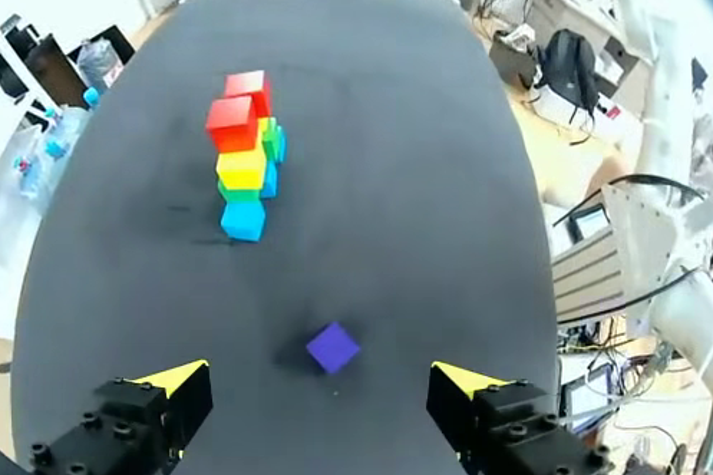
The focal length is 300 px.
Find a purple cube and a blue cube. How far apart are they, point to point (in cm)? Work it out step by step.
Purple cube: pixel (330, 349), depth ~ 22.2 cm
Blue cube: pixel (244, 217), depth ~ 26.0 cm
Difference across the image ~ 12.9 cm
Depth difference = 26.0 - 22.2 = 3.8 cm
Distance = sqrt(difference across the image**2 + depth difference**2) = sqrt(12.9**2 + 3.8**2) = 13.4 cm
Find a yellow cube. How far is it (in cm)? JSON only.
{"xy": [241, 170], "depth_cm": 21.2}
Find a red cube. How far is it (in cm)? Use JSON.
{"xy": [241, 83], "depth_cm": 20.1}
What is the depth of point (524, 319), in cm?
24.9
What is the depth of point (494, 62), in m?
1.358
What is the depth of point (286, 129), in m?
0.330
